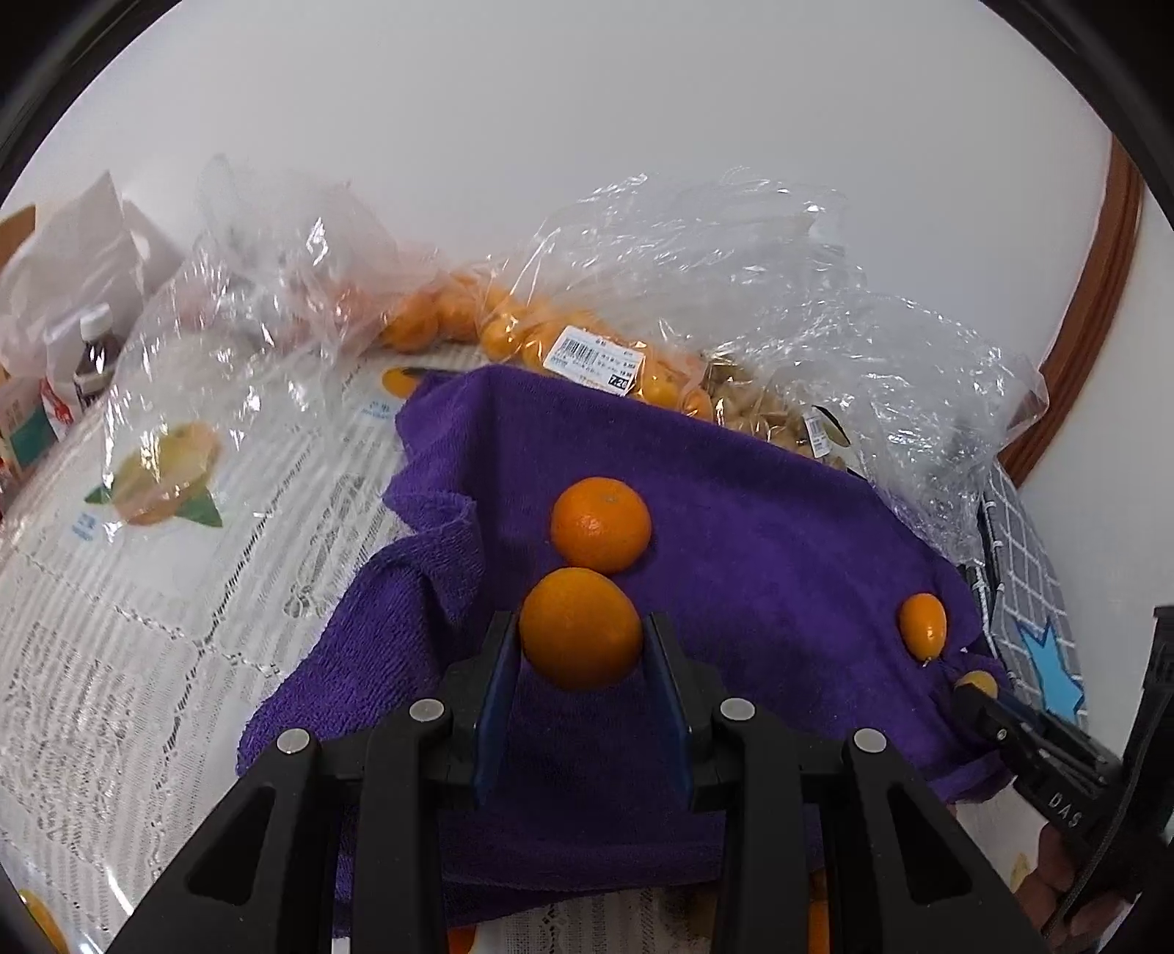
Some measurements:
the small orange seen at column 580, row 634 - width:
33 mm
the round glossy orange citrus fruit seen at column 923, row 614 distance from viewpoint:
201 mm
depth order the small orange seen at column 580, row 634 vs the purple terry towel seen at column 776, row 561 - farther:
the purple terry towel
